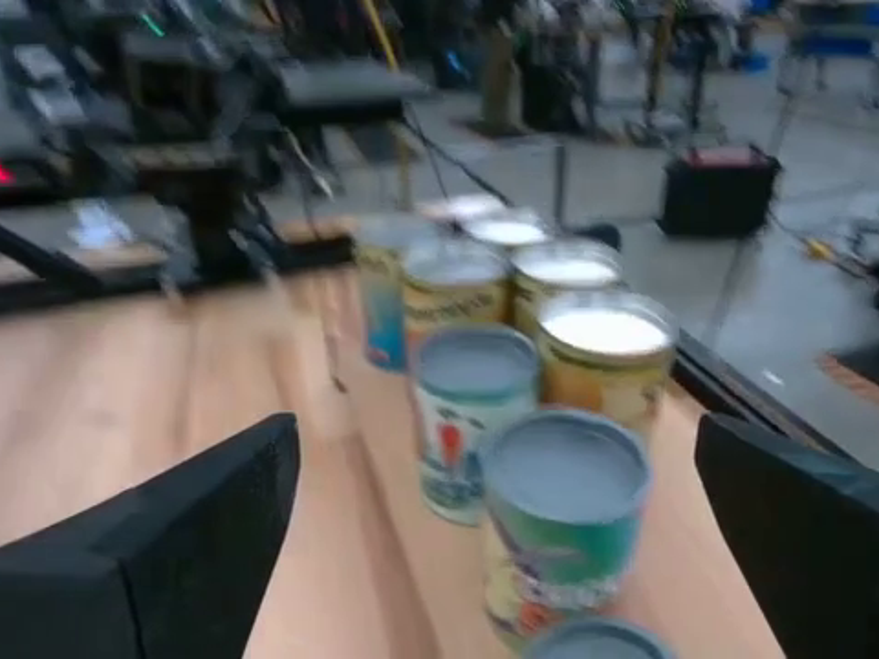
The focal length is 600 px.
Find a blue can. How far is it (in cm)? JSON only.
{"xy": [389, 231], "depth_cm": 40.8}
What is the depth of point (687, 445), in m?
0.366
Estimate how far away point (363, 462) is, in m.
0.421
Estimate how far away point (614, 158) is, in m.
4.071
